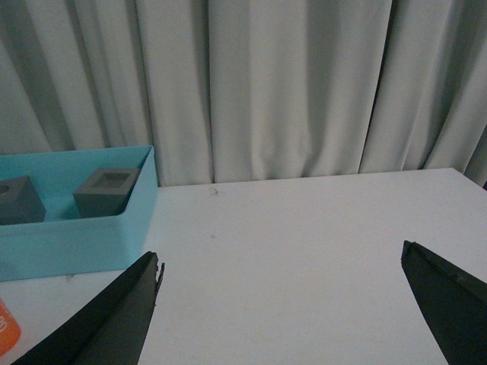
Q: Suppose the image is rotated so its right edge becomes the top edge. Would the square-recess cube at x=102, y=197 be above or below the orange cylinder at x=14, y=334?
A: above
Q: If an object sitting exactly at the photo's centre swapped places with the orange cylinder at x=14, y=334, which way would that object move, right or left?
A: left
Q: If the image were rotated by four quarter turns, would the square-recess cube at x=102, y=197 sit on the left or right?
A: left
